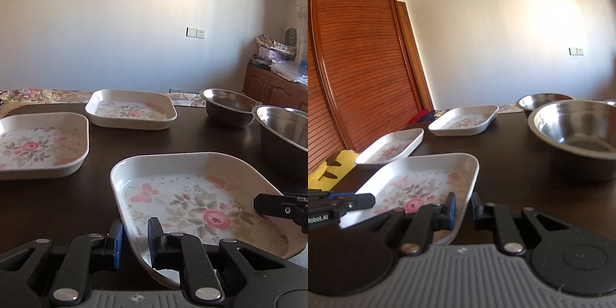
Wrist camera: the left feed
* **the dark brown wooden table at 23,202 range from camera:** 210mm.
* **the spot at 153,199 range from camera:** 204mm.
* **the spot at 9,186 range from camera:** 228mm.
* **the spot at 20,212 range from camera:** 199mm.
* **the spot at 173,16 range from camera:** 1909mm.
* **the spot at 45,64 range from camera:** 1905mm.
